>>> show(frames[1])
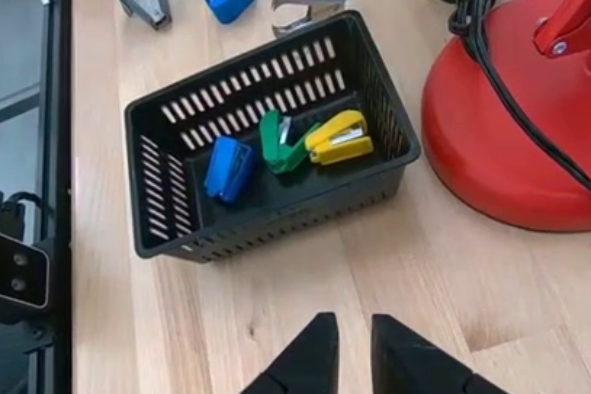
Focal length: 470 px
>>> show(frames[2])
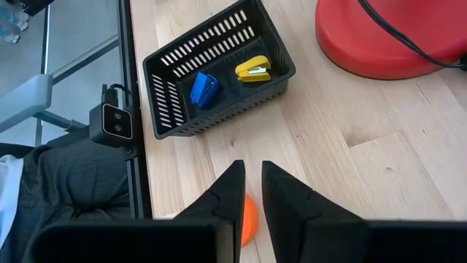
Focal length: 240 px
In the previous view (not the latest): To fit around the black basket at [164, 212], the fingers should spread 0.10 m.
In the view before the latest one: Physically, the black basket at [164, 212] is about 0.15 m in length.
